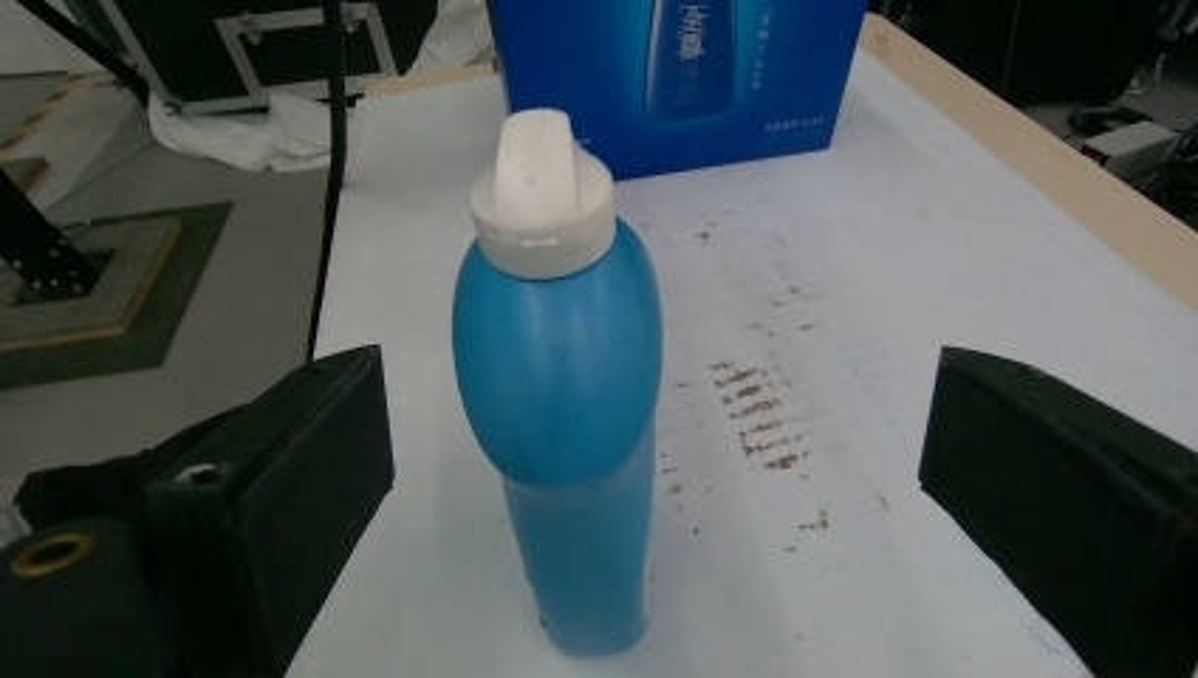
Compared to the blue box at (696, 83), is the bottle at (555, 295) down or up on screen?
Down

Is the bottle too wide for gripper fingers that max out at 6.9 centimeters? Reply YES or NO.
NO

From the camera's point of view, does the bottle need to move closer or farther to get to the blue box at (696, 83)?
Farther

